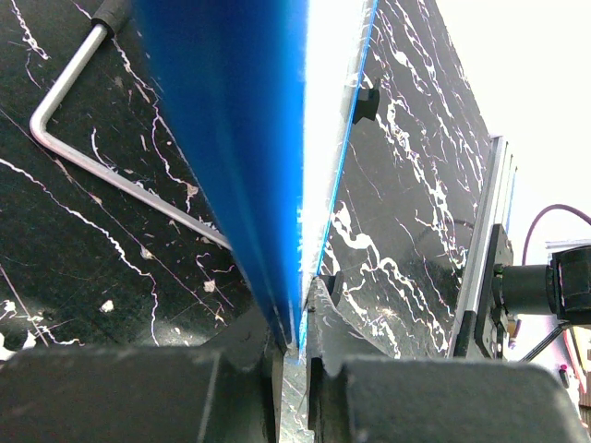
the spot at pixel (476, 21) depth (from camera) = 0.537 meters
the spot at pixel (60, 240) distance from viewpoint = 0.140 meters
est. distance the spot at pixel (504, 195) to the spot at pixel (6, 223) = 0.605 meters
